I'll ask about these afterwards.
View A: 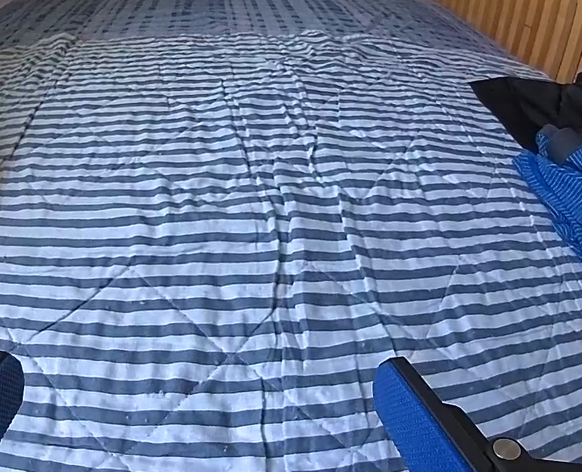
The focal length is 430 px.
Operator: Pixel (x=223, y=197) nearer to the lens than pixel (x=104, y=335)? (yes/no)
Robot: No
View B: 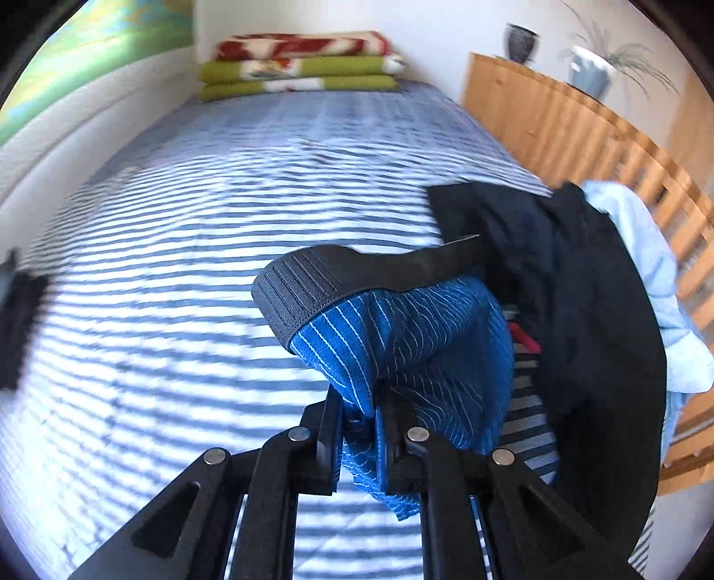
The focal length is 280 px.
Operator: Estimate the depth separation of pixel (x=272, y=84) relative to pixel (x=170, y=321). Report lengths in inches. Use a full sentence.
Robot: From the camera, pixel (x=272, y=84) is more distant than pixel (x=170, y=321) by 21.4 inches.
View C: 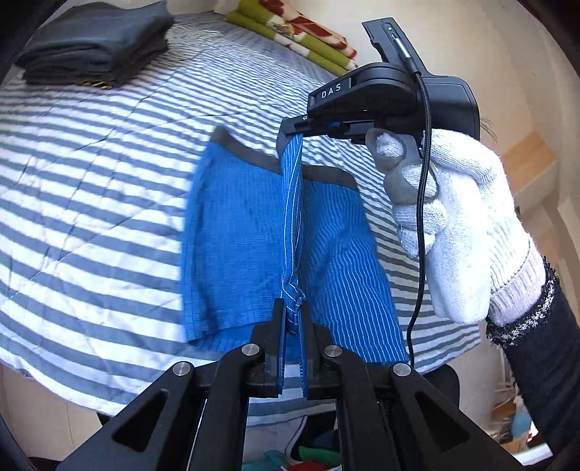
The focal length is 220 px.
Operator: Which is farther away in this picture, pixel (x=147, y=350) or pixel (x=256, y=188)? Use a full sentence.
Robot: Of pixel (x=147, y=350) and pixel (x=256, y=188), the one farther from the camera is pixel (x=256, y=188).
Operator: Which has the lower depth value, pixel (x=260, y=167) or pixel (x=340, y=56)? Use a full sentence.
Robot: In the comparison between pixel (x=260, y=167) and pixel (x=340, y=56), the closer to the camera is pixel (x=260, y=167).
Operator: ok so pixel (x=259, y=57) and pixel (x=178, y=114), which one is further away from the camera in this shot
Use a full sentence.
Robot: Depth comparison of pixel (x=259, y=57) and pixel (x=178, y=114): the farther is pixel (x=259, y=57).
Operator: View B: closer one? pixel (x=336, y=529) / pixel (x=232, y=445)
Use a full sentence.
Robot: From the camera's viewpoint, the closer of pixel (x=336, y=529) and pixel (x=232, y=445) is pixel (x=336, y=529).
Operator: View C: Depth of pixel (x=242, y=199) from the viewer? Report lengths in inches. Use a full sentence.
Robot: Pixel (x=242, y=199) appears at a camera distance of 7.1 inches.
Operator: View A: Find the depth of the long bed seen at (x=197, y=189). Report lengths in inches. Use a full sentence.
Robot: The camera sees the long bed seen at (x=197, y=189) at a depth of 17.3 inches.
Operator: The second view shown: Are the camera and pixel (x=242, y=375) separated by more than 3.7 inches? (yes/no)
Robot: Yes
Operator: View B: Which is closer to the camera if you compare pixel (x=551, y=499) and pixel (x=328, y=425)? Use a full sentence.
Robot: In the comparison between pixel (x=551, y=499) and pixel (x=328, y=425), the closer to the camera is pixel (x=551, y=499).
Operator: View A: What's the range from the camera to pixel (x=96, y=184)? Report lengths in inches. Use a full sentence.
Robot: Looking through the camera, pixel (x=96, y=184) is about 16.9 inches away.
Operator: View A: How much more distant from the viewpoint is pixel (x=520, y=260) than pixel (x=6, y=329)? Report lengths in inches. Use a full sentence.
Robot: From the camera, pixel (x=520, y=260) is more distant than pixel (x=6, y=329) by 5.2 inches.
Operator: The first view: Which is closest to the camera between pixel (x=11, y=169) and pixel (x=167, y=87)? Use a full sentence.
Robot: Of the two, pixel (x=11, y=169) and pixel (x=167, y=87), the one nearest the camera is pixel (x=11, y=169).
